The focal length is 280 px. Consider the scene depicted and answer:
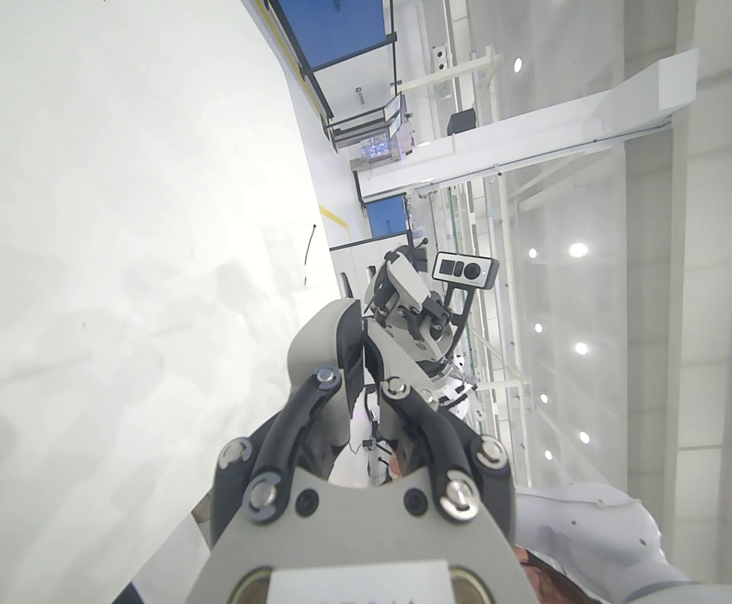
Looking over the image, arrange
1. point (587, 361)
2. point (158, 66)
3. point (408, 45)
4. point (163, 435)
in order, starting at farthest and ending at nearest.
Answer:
point (408, 45)
point (587, 361)
point (158, 66)
point (163, 435)

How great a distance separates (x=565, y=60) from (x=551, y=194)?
1.39 m

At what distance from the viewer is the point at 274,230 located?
0.37 meters

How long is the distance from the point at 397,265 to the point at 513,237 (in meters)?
4.86

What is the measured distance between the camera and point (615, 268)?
2.78 meters

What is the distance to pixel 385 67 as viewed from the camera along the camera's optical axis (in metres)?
2.49

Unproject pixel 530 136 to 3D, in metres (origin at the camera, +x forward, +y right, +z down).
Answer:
(2.777, 1.844, -1.990)

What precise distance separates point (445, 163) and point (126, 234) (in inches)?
160.96

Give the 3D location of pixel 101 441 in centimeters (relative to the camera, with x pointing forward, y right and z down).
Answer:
(13.6, -14.1, 6.6)

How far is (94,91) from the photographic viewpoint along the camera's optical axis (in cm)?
16.0

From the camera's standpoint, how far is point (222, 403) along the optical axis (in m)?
0.22

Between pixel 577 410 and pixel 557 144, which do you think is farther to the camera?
pixel 577 410

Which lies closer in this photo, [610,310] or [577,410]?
[610,310]

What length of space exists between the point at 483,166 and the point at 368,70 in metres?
1.71

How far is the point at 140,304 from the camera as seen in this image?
0.17 m

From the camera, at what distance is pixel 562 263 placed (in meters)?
3.40

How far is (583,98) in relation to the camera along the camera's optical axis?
2.41 m

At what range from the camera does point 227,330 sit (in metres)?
0.24

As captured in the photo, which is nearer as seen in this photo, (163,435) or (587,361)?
(163,435)

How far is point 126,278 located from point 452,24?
226.45 inches

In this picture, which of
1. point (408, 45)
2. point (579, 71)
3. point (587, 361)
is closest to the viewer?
point (579, 71)

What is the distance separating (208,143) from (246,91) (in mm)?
164

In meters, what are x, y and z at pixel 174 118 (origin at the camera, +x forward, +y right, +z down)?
(0.226, -0.167, -0.179)
